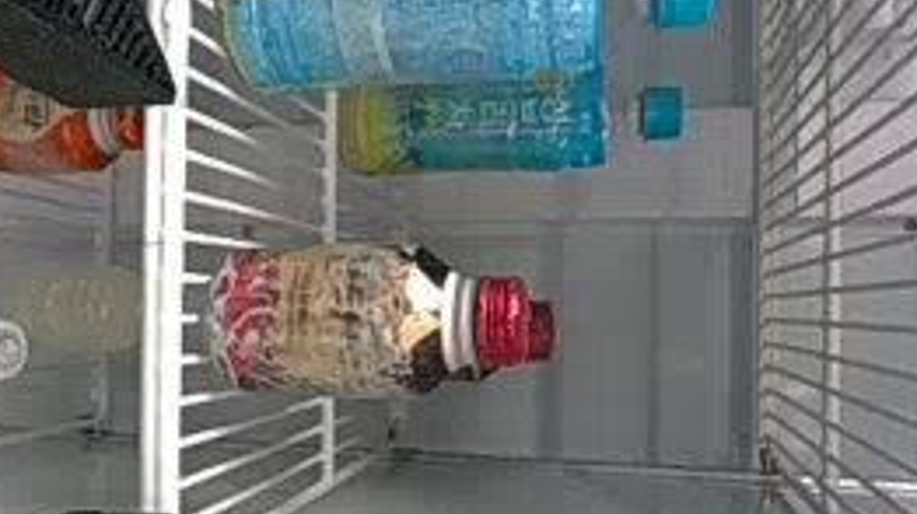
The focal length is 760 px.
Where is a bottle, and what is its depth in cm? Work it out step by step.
Location: (351, 319)
Endpoints: (379, 246), (379, 396)
Span in the image = 396 − 246 = 150 px
Actual span ≈ 6.2 cm
Depth = focal length × actual span / span in the image = 760 × 6.2 / 150 = 31.4 cm
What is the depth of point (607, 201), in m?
0.595
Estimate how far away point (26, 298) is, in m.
0.509
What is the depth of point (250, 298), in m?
0.314
